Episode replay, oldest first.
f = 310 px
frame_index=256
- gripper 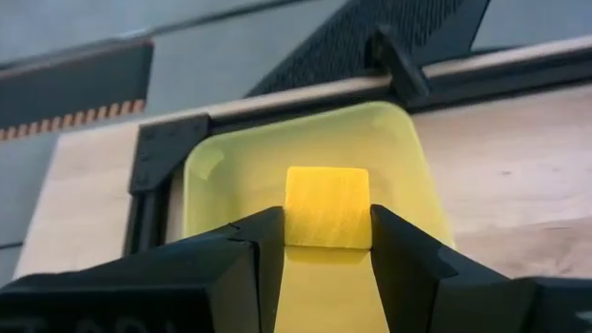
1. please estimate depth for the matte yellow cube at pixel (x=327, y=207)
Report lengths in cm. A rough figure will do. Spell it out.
Eleven centimetres
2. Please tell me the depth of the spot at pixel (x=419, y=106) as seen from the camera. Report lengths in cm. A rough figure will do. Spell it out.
Twenty-four centimetres
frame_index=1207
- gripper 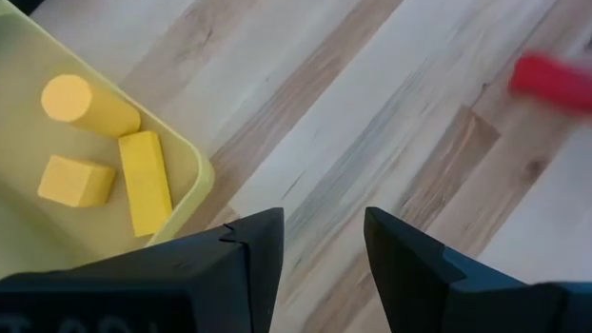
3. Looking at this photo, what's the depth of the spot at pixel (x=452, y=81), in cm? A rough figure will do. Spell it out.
Twenty-five centimetres
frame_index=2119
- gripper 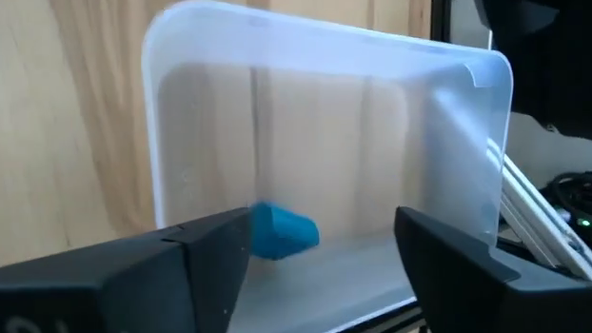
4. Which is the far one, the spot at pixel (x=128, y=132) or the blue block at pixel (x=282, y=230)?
The blue block at pixel (x=282, y=230)
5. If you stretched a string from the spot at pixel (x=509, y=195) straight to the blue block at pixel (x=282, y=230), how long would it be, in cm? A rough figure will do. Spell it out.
Fourteen centimetres
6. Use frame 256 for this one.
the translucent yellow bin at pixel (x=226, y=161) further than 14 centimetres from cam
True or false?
True
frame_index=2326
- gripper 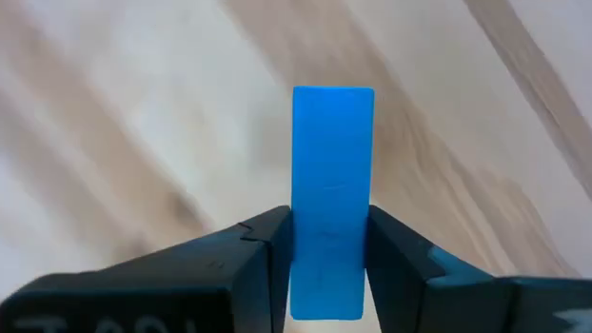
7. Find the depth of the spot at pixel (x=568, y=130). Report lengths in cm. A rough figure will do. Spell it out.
Fifteen centimetres
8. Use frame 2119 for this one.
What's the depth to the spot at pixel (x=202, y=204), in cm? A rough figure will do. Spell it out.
Seventeen centimetres
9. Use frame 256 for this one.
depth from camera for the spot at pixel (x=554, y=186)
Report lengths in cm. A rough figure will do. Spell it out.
Twenty centimetres
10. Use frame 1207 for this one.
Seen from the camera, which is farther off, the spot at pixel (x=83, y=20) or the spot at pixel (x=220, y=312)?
The spot at pixel (x=83, y=20)
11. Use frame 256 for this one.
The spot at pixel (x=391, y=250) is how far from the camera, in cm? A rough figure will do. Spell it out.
Eight centimetres
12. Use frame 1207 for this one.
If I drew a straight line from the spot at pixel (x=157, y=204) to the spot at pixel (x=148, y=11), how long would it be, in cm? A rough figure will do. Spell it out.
Sixteen centimetres
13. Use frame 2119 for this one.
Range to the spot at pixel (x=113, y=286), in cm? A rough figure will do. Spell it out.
Four centimetres
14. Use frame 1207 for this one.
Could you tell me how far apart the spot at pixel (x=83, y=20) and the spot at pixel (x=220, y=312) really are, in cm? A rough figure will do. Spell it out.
Thirty centimetres
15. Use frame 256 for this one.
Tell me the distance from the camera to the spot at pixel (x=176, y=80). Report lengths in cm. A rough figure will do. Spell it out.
One hundred fifty-one centimetres
